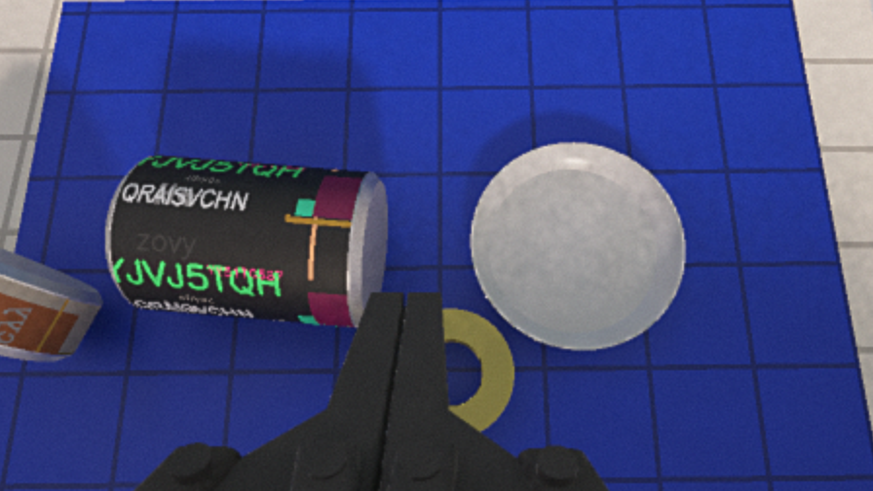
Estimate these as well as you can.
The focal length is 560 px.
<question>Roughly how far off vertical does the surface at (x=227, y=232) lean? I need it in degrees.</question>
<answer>80°</answer>
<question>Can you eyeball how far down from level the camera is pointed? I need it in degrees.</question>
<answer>75°</answer>
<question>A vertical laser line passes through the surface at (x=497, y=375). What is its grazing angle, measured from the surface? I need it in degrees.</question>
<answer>90°</answer>
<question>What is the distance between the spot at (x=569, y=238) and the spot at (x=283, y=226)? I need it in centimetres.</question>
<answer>15.0 cm</answer>
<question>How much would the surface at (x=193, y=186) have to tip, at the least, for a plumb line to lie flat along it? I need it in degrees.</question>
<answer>68°</answer>
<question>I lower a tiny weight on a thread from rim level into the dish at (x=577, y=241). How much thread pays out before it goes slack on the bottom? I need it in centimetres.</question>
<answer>1.4 cm</answer>
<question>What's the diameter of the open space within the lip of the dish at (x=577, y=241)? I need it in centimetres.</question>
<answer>10.8 cm</answer>
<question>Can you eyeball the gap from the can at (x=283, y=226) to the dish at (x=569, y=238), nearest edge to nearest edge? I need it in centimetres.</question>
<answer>4.5 cm</answer>
